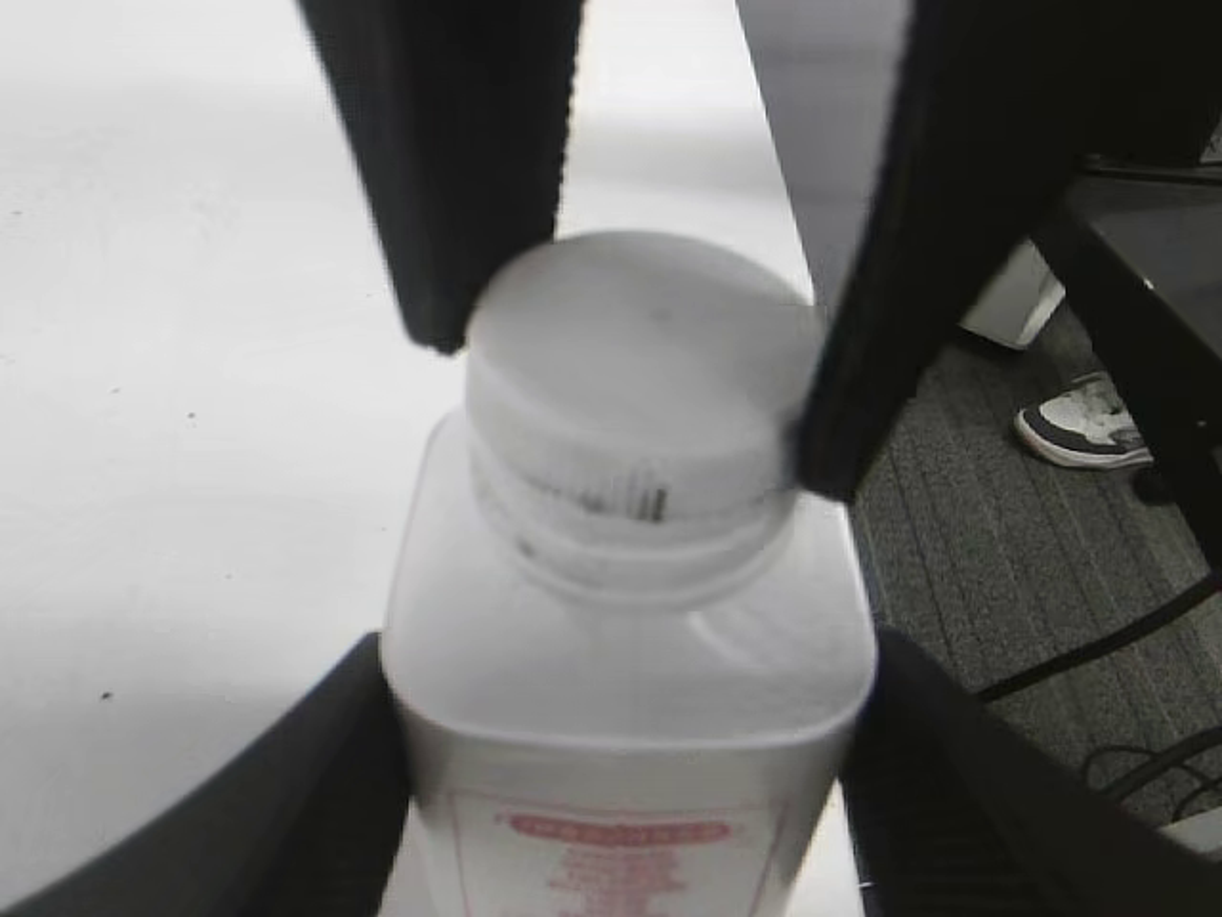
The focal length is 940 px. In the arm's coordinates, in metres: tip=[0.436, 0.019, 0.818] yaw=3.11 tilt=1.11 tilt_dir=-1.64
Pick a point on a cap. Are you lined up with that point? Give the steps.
Cap: at (642, 363)
Spot straight below the gripper: (632, 705)
Offset right in the picture ~ -0.003 m
Offset up in the picture ~ 0.014 m
Picture right, in the arm's axes = (cos(yaw), sin(yaw)) = (cos(3.11), sin(3.11)) = (-1.000, 0.032)
Picture up, in the arm's axes = (-sin(yaw), cos(yaw)) = (-0.032, -1.000)
Move = offset right * picture right + offset up * picture up = -0.003 * (-1.000, 0.032) + 0.014 * (-0.032, -1.000) = (0.003, -0.014) m
New position = tip + move = (0.436, 0.019) + (0.003, -0.014) = (0.439, 0.005) m
Distance to move = sqrt(0.003**2 + (-0.014)**2) = 0.014 m
Lined up (within 0.02 m)? 0.014 < 0.02, so yes
